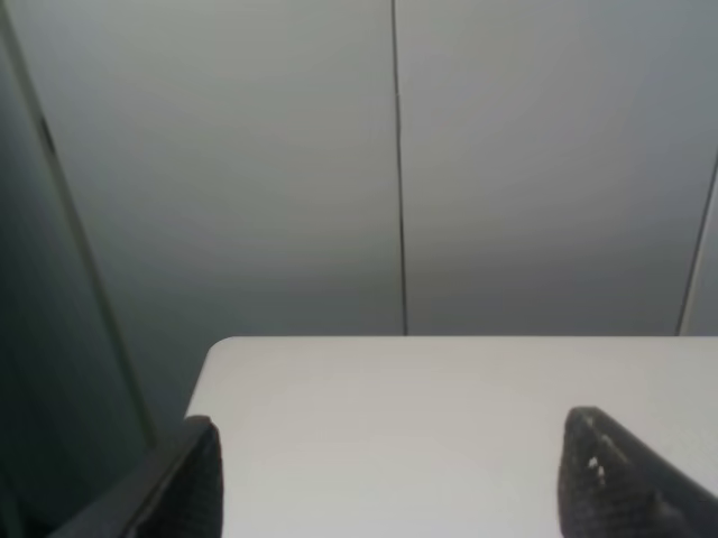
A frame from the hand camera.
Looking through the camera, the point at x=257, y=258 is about 0.975 m away.
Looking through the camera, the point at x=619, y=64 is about 0.809 m away.
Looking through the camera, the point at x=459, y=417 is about 0.742 m away.
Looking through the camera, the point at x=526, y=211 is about 0.918 m away.
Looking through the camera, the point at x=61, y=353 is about 1.095 m away.
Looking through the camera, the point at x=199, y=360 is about 1.088 m away.
